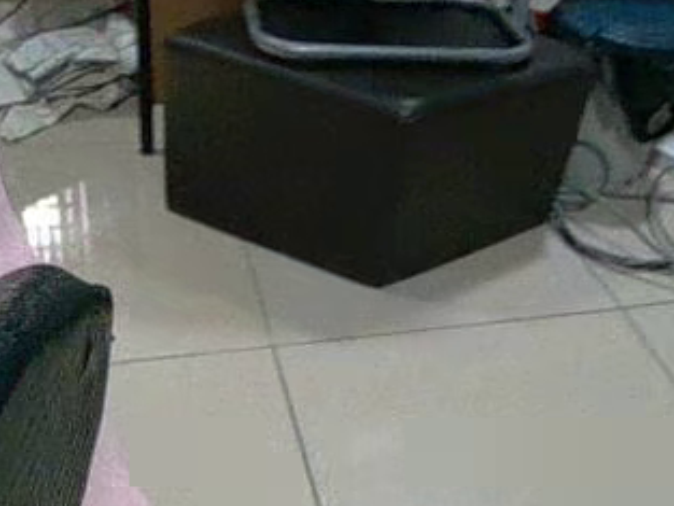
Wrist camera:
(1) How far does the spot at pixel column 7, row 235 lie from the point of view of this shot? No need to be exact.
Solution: 10 inches
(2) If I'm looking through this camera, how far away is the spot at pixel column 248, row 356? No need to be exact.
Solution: 44 inches
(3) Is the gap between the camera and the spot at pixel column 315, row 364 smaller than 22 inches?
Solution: no
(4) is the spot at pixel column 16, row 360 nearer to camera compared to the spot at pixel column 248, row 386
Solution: yes
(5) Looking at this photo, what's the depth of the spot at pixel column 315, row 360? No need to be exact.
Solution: 44 inches
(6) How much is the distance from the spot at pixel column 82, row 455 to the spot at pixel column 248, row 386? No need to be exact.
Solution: 39 inches
